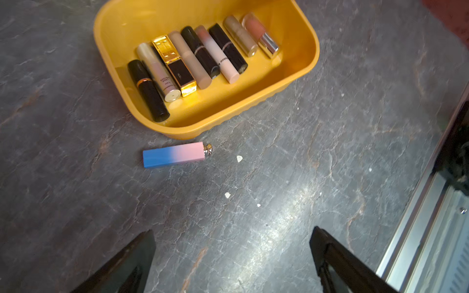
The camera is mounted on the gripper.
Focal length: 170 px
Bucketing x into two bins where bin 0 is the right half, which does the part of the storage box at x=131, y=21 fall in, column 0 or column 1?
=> Column 1.
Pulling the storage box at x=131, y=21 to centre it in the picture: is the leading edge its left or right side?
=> Right.
